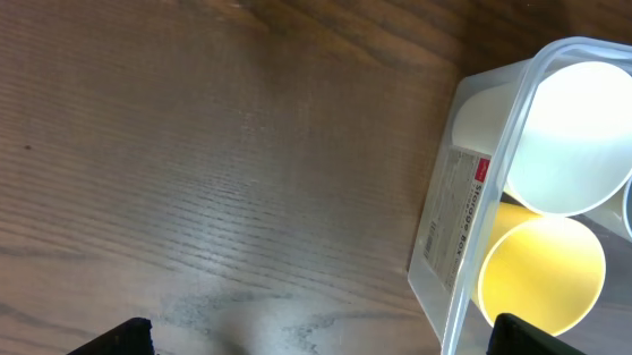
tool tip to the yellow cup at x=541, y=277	8.1in.
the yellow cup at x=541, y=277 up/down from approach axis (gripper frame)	Down 2.9in.
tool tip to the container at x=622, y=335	15.0in.
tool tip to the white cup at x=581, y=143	7.3in.
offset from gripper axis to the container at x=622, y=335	Right 11.2in / down 7.2in.
